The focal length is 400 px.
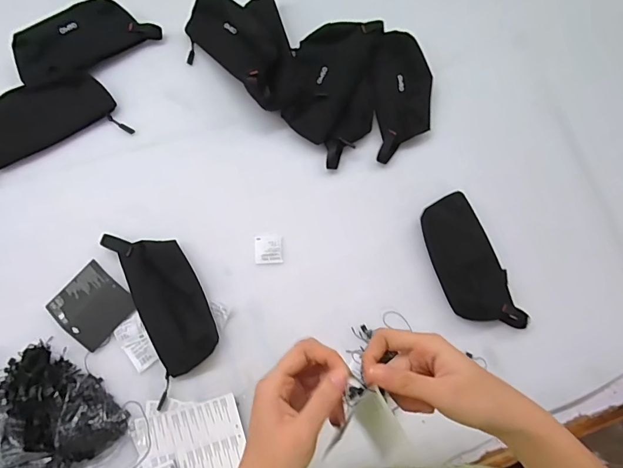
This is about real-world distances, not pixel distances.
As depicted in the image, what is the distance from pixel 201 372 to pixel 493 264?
444mm

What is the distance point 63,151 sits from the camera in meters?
0.62

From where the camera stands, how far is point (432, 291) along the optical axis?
0.59 metres

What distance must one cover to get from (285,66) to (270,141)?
0.371ft

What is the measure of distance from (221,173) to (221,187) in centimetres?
2.3

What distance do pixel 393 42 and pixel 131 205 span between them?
19.02 inches

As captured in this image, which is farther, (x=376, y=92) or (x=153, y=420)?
(x=376, y=92)

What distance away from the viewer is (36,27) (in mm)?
603

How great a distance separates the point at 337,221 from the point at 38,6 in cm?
94.8

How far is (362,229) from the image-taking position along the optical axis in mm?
605

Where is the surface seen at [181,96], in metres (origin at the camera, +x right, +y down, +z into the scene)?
(-0.211, -0.223, 0.646)

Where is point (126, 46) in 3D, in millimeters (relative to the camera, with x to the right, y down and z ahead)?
(-300, -305, 648)

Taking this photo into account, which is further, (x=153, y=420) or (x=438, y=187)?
(x=438, y=187)

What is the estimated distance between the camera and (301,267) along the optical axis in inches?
23.34

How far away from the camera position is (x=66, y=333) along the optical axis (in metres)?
0.56

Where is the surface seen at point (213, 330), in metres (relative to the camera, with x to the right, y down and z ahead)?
(-0.135, 0.133, 0.549)

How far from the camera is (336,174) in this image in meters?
0.62

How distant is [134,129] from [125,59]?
118 mm

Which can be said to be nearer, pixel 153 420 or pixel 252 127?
pixel 153 420

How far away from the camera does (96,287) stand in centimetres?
55.7

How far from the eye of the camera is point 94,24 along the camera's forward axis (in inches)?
24.70
